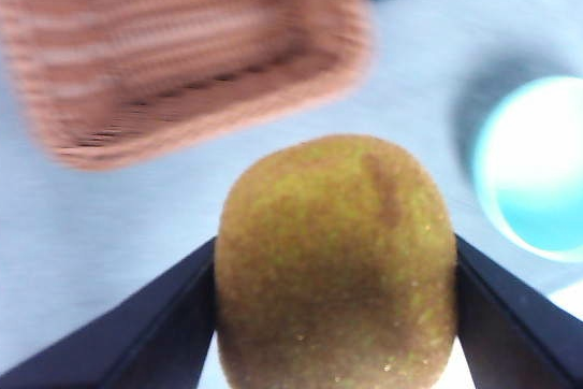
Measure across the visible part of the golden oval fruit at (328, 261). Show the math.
Physical span ≈ 4.9 cm
Opposite edges: (215, 261), (455, 261)
Apparent span = 455 − 215 = 240 px
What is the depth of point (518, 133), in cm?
38.2
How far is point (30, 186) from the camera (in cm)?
32.3
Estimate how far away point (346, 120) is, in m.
0.36
